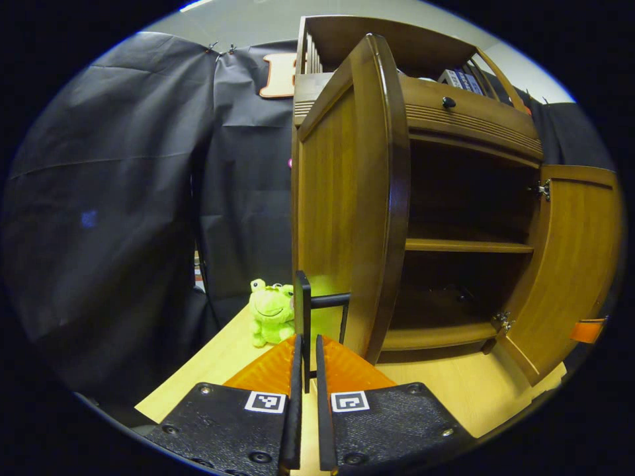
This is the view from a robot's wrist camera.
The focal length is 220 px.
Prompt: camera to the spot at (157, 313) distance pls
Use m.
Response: 0.461 metres.

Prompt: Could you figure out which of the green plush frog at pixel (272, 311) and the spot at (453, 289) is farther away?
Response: The spot at (453, 289).

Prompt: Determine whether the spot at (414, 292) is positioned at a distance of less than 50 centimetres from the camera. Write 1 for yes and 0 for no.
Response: 0

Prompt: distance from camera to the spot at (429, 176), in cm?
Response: 56.3 centimetres.

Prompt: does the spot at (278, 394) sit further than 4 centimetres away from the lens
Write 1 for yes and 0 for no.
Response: 1

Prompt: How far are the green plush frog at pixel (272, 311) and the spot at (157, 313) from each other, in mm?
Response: 365 millimetres.

